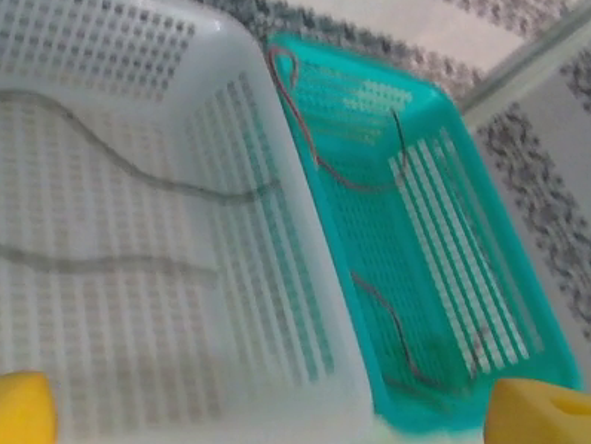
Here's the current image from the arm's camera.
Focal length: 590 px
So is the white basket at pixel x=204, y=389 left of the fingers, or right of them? left
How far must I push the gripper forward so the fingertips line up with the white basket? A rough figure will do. roughly 24 centimeters
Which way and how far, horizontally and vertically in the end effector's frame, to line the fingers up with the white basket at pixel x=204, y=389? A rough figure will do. left by 5 centimeters, down by 23 centimeters
